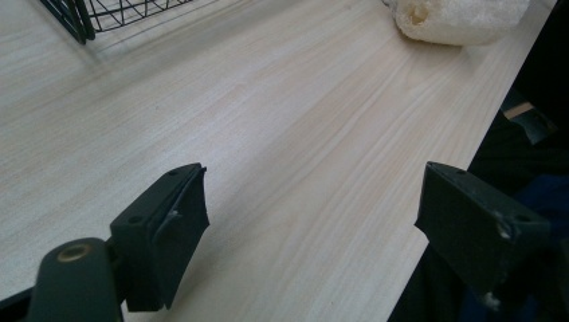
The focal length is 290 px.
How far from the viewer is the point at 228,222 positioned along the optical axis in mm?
141

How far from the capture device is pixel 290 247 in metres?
0.15

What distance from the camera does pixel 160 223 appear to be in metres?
0.07

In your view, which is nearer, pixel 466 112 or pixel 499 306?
pixel 499 306

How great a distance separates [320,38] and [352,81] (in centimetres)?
4.0

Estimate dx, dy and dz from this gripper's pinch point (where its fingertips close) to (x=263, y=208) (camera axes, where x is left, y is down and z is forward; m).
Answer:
(0.020, 0.017, 0.036)

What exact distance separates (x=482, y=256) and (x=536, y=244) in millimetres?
11

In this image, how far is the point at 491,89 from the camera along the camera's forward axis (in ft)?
0.85

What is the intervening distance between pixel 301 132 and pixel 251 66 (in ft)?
0.17

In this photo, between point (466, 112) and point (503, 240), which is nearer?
point (503, 240)

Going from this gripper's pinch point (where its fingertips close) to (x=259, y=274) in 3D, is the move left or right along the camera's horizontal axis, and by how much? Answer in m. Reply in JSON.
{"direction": "left", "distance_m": 0.021}

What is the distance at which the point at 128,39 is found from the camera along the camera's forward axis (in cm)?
16.0

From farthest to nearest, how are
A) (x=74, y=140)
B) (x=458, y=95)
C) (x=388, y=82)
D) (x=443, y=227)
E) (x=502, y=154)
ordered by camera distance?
(x=502, y=154) → (x=458, y=95) → (x=388, y=82) → (x=74, y=140) → (x=443, y=227)

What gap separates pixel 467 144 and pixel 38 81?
26.8 cm

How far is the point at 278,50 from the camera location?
0.632ft

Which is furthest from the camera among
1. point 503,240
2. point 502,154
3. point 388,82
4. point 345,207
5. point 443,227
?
point 502,154

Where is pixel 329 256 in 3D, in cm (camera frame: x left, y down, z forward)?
(-2.3, 5.0, 15.1)

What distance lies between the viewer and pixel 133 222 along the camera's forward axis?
66 mm

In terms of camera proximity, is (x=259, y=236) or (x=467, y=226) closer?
(x=467, y=226)

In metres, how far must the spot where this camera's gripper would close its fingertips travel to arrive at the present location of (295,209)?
0.04

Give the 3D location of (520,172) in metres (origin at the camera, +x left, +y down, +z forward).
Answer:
(-0.229, 0.011, 0.281)

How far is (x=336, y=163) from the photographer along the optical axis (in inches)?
6.86

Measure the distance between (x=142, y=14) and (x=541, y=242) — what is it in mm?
204

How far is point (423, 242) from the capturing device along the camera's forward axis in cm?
17.1

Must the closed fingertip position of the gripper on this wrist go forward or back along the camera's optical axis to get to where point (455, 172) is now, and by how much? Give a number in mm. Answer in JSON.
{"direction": "back", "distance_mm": 26}

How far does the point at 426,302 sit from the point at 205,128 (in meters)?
0.22

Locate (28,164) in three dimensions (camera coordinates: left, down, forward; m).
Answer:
(0.109, 0.001, 0.123)
